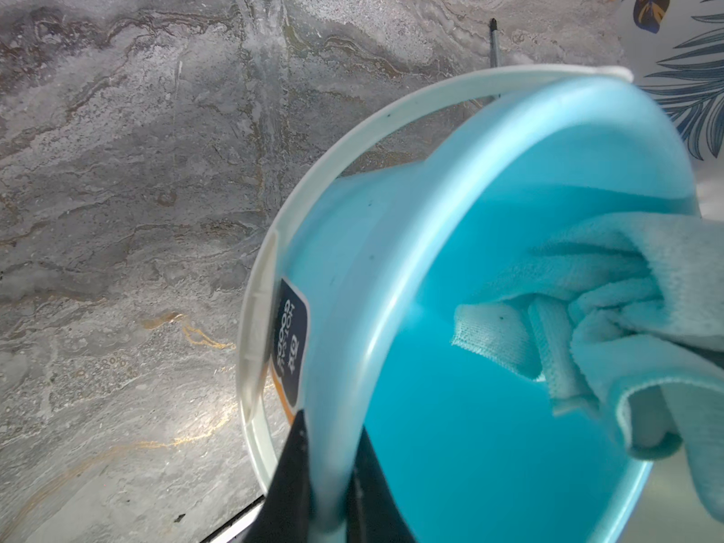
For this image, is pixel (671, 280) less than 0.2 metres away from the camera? yes
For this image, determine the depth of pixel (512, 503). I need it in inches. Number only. 6.9
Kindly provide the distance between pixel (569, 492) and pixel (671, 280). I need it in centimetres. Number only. 12.3
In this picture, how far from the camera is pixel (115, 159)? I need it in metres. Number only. 0.201
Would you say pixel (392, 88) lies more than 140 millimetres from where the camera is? yes
